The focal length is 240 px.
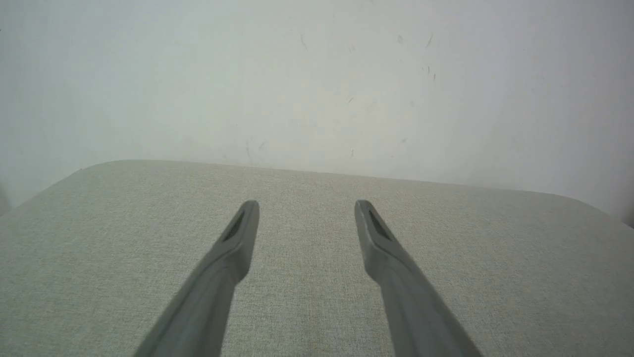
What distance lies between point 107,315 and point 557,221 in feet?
2.104

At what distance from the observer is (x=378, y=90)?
0.569 meters

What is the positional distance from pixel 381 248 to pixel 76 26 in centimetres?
77.1

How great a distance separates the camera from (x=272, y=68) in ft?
1.782

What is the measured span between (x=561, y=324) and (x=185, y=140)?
750mm

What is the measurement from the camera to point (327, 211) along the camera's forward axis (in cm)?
34.3

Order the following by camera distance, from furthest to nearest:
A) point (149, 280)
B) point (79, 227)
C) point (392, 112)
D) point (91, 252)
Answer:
point (392, 112)
point (79, 227)
point (91, 252)
point (149, 280)

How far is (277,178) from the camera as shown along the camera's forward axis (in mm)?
438

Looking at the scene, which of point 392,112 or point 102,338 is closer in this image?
point 102,338

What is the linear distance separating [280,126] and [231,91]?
13.7 centimetres

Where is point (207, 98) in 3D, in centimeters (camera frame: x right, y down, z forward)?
(-25.5, -21.6, 57.4)

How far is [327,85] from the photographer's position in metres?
0.562

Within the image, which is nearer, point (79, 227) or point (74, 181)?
point (79, 227)

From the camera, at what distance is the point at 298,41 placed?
517 mm

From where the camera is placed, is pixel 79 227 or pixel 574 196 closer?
pixel 79 227

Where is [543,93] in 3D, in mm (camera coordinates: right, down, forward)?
(569, -236, 571)

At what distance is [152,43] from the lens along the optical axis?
0.514m

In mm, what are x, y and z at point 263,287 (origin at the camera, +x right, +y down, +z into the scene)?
(-47, 92, 225)

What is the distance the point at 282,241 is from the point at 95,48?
62.9 cm

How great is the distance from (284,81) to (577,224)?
646 millimetres

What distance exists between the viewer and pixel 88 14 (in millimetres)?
481

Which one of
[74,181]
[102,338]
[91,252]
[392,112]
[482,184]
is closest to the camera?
[102,338]

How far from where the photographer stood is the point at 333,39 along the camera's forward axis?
1.692ft
